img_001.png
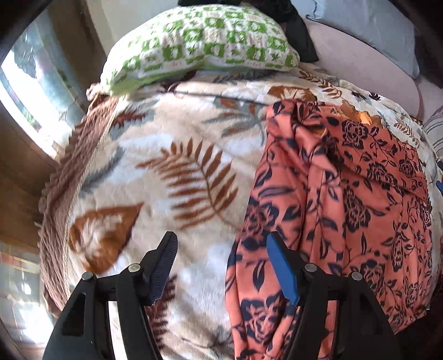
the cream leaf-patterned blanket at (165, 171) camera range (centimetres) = 24
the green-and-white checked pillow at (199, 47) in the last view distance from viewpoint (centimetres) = 27
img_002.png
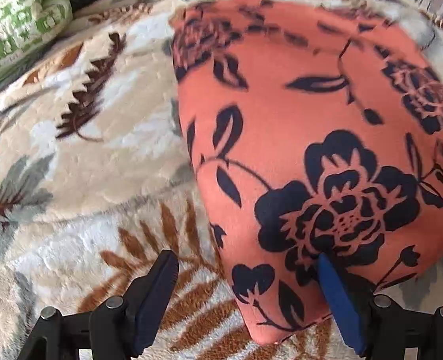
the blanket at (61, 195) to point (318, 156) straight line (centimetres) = 20
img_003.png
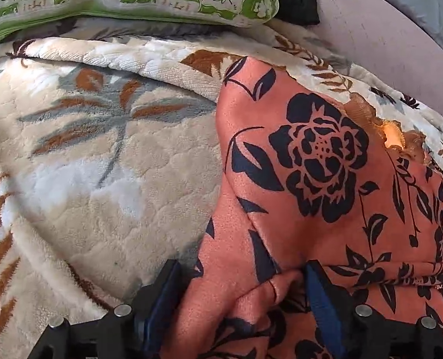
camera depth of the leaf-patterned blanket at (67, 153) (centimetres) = 14
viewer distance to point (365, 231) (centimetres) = 13
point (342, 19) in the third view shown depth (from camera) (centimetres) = 32
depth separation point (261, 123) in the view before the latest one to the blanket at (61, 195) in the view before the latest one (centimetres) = 7
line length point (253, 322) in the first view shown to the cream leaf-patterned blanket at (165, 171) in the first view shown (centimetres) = 23
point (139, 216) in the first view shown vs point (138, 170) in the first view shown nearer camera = point (139, 216) in the first view shown
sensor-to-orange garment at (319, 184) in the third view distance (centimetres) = 11
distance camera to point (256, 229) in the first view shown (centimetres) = 17
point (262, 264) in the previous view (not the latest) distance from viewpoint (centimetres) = 10
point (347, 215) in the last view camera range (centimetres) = 12
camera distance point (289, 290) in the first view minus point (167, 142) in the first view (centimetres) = -20
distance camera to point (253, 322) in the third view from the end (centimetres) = 13
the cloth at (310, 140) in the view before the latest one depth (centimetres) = 10
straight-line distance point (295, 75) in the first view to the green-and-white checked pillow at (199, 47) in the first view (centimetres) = 28
